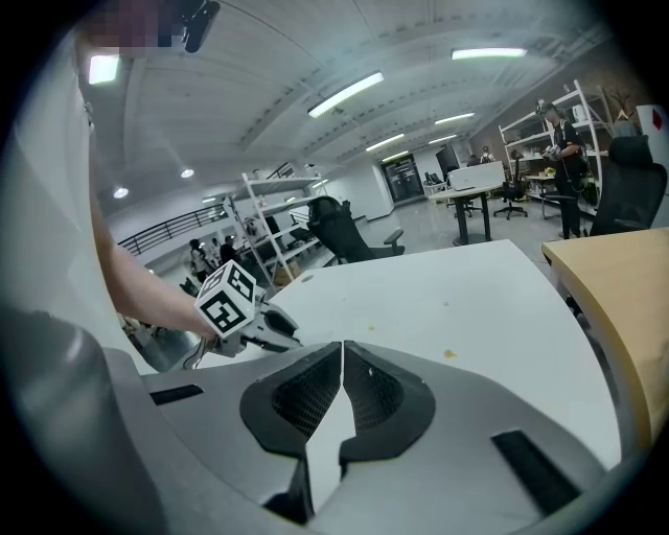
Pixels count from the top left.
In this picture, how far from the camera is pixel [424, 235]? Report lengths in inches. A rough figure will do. The depth is 110 in.
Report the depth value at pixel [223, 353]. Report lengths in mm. I'd estimate 221 mm.
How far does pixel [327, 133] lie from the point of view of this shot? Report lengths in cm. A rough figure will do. It's about 312 cm away.
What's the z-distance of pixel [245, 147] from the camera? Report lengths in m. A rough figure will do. The camera is 2.19 m from pixel [245, 147].
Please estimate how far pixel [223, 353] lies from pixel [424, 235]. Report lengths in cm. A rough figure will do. About 324 cm, straight-line.
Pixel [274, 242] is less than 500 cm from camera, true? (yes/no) yes
